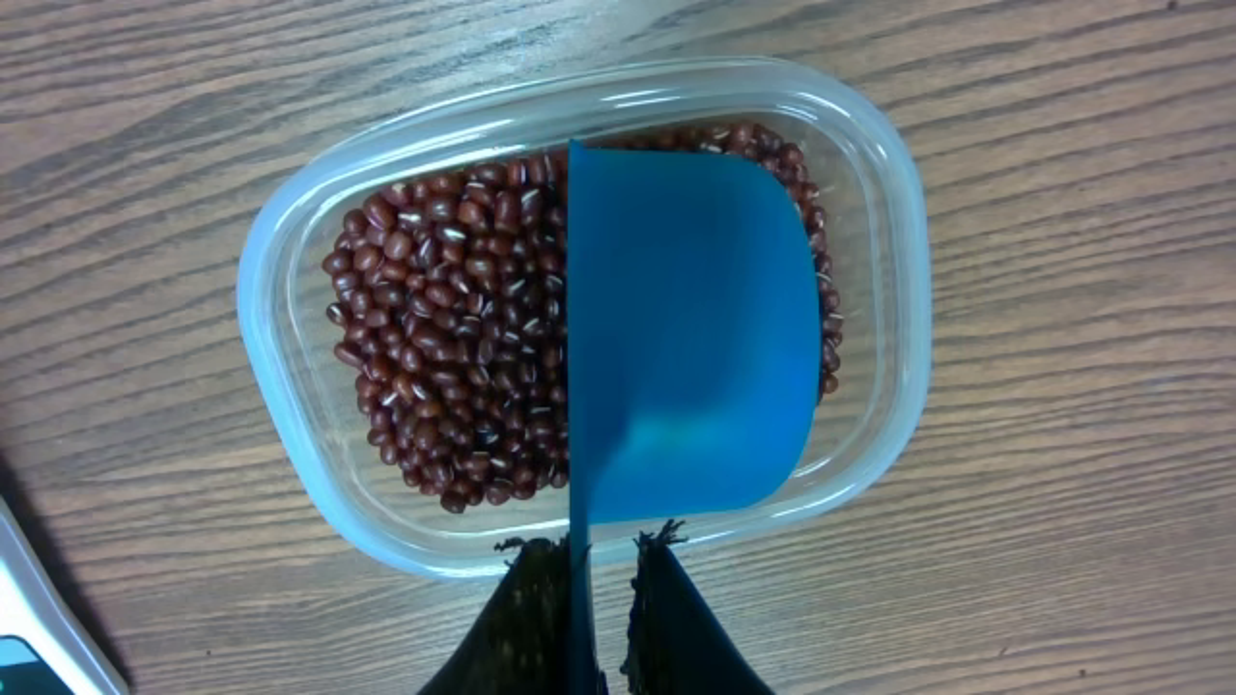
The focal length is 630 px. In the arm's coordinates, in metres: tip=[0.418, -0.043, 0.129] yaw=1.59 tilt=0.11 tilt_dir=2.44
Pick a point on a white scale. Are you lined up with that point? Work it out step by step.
White scale: at (53, 663)
Spot straight below the gripper: (588, 314)
Gap right in the image ≈ -0.206 m
Gap up in the image ≈ -0.131 m
Image right, in the arm's axes = (cos(yaw), sin(yaw)) = (cos(1.59), sin(1.59)) = (-0.019, 1.000)
Image up, in the arm's axes = (-sin(yaw), cos(yaw)) = (-1.000, -0.019)
Move = gap right · image right + gap up · image up = -0.206 · (-0.019, 1.000) + (-0.131) · (-1.000, -0.019) = (0.135, -0.204) m
Target = tip + move = (0.418, -0.043) + (0.135, -0.204) = (0.553, -0.247) m
Distance to move = √(0.135² + (-0.204)²) = 0.245 m
Lined up (within 0.02 m)? 0.245 ≥ 0.02, so no
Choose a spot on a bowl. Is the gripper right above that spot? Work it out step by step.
Bowl: at (495, 124)
Spot straight below the gripper: (588, 314)
Gap right in the image ≈ -0.020 m
Gap up in the image ≈ 0.063 m
Image right, in the arm's axes = (cos(yaw), sin(yaw)) = (cos(1.59), sin(1.59)) = (-0.019, 1.000)
Image up, in the arm's axes = (-sin(yaw), cos(yaw)) = (-1.000, -0.019)
Move = gap right · image right + gap up · image up = -0.020 · (-0.019, 1.000) + 0.063 · (-1.000, -0.019) = (-0.063, -0.021) m
Target = tip + move = (0.418, -0.043) + (-0.063, -0.021) = (0.355, -0.064) m
Distance to move = √((-0.063)² + (-0.021)²) = 0.066 m
Lined up (within 0.02 m)? 0.066 ≥ 0.02, so no
